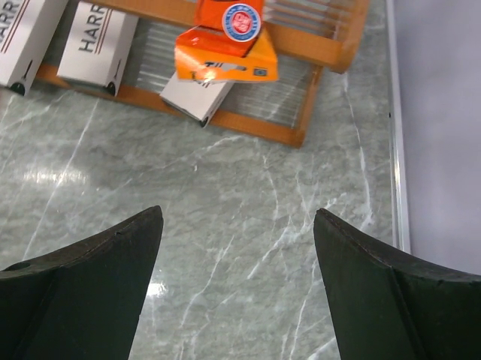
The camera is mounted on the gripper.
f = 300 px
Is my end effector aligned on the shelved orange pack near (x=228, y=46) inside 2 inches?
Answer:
yes
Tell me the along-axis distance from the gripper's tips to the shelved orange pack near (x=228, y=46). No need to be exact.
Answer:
around 5 inches
